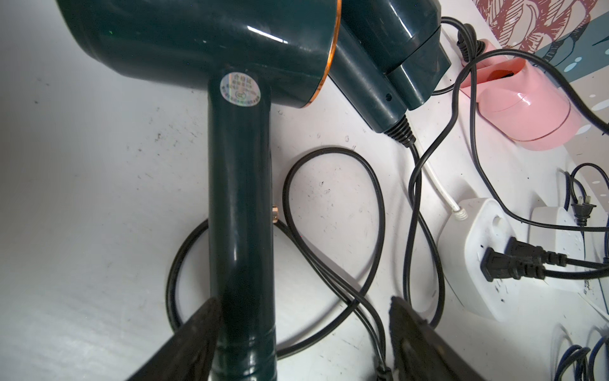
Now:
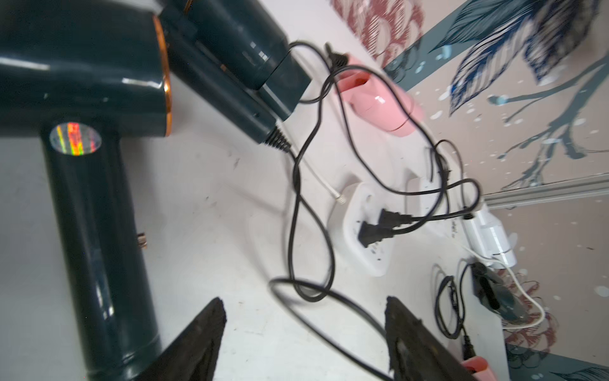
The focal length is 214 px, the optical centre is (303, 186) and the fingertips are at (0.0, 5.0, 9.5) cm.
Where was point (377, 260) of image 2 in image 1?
[500, 301]
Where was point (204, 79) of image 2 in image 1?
[338, 50]
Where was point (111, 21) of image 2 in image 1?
out of view
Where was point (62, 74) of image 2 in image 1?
[248, 19]
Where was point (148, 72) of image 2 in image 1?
[320, 31]
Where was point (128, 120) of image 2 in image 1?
[286, 80]
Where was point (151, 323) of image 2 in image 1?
[272, 310]
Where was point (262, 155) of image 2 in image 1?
[377, 146]
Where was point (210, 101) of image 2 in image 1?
[336, 77]
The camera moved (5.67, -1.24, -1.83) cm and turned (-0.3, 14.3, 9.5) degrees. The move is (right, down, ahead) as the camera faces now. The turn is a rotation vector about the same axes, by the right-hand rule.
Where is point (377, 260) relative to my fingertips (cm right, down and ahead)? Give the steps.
In image 1: (500, 301)
Lens distortion: small
Corrected for the turn = (500, 301) rotated by (0.3, -14.3, -9.5) degrees = (431, 256)
Disparity in x = 431 - 377 = 54 px
Pixels from centre = 431 - 303 = 128 px
Depth = (focal length · move right - pixels from centre · move ahead) / disparity = (214 · 5.67 - 128 · (-1.83)) / 54 = (1213.38 - (-234.24)) / 54 = 1447.62 / 54 = 26.8 cm
Right of the camera ≈ 9.3 cm
Down from the camera ≈ 8.7 cm
Offset = (right, down, depth) - fingertips = (9.3, 8.7, 26.8) - (0.0, 5.0, 9.5) = (9.3, 3.7, 17.3) cm
Is that point where the fingertips would close? no
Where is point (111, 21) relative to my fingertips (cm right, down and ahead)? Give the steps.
In image 1: out of view, so can't triangulate
Depth ≈ 11.0 cm
Right of the camera ≈ -9.9 cm
Down from the camera ≈ -7.9 cm
Offset = (right, down, depth) - fingertips = (-9.9, -7.9, 11.0) - (0.0, 5.0, 9.5) = (-9.9, -12.9, 1.5) cm
Is that point where the fingertips would close? no
